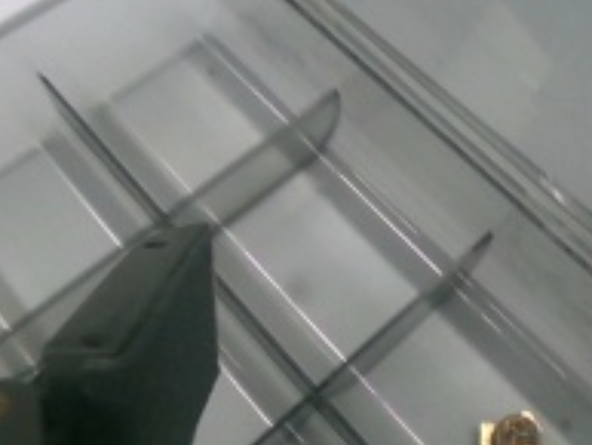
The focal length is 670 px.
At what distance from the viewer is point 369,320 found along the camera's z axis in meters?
0.18

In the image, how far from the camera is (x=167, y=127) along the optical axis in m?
0.21

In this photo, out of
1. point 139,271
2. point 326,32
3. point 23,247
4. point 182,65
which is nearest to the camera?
point 139,271

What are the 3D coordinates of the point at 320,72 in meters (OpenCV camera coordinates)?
(0.007, -0.043, 0.190)

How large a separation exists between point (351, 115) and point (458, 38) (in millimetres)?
60

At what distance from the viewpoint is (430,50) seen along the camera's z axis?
223mm

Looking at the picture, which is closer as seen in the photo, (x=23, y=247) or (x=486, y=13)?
(x=23, y=247)

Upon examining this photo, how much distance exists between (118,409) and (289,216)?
0.13 metres

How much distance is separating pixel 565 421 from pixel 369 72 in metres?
0.10

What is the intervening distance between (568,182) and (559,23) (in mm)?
63

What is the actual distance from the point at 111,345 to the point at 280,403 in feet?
0.37

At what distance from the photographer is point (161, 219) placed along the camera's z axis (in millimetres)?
176

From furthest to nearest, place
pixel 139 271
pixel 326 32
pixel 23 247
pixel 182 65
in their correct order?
pixel 182 65
pixel 23 247
pixel 326 32
pixel 139 271

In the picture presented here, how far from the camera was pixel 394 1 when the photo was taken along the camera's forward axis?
234mm

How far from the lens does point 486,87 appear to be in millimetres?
216

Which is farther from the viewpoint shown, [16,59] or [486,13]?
[486,13]

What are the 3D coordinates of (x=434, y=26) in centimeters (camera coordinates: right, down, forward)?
(4.8, -6.8, 22.7)

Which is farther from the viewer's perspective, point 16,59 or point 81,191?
point 81,191

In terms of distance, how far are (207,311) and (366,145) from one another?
0.374ft

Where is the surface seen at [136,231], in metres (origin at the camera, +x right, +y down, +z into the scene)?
(-0.046, 0.003, 0.198)

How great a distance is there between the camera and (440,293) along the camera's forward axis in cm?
17.6

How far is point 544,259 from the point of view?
0.16 meters

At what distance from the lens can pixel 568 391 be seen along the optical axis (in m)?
0.17
